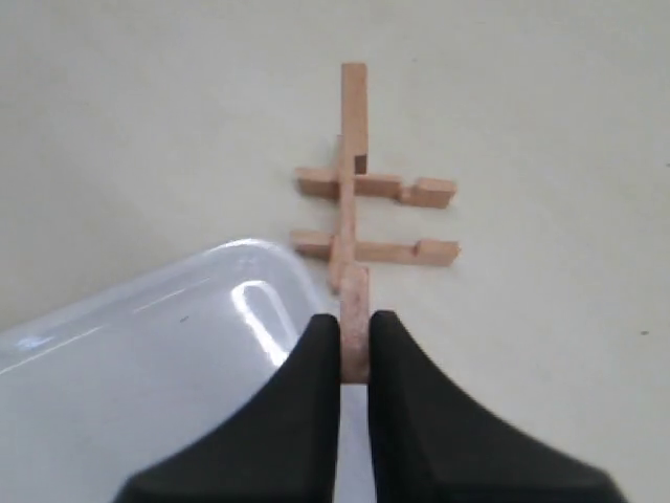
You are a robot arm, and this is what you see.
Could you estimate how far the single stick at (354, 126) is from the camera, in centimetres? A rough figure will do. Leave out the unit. 13
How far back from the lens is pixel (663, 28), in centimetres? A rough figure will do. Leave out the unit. 30
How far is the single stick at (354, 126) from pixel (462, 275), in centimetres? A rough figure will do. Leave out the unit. 14
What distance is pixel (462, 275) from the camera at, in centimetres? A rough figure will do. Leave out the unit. 25
